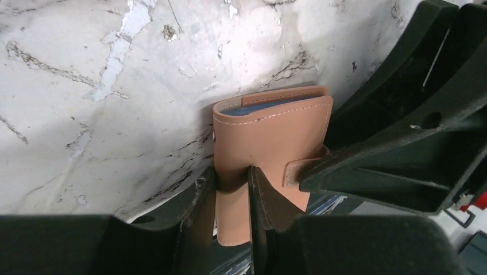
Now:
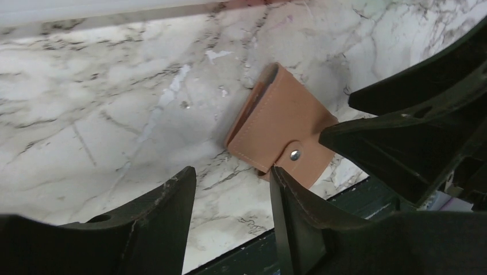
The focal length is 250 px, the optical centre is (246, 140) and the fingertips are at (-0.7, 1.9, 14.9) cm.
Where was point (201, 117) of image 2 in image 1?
[197, 53]
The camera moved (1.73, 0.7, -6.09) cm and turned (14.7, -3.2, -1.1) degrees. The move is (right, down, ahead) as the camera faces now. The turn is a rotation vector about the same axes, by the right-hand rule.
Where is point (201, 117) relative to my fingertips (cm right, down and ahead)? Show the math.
Match in image 1: (197, 53)
Lens distortion: small
With the camera's turn undone = (197, 53) rotated by (-14.7, 3.2, 1.1) degrees = (215, 120)
Parallax in x = 215 - 201 = 14 px
Pixels from centre = 215 - 246 = -31 px
Depth = (focal length × move right - pixels from centre × move ahead) / parallax = (250 × 1.73 - (-31) × (-6.09)) / 14 = (432.5 - 188.79) / 14 = 243.71 / 14 = 17.4 cm
Right of the camera = (x - centre x) × depth / focal length = (201 - 246) × 17.4 / 250 = -3.1 cm
Down from the camera = (y - centre y) × depth / focal length = (117 - 140) × 17.4 / 250 = -1.6 cm
Offset = (right, down, depth) - fingertips = (-3.1, -1.6, 17.4) - (-0.7, 1.9, 14.9) = (-2.4, -3.5, 2.5) cm
Between the fingers? no
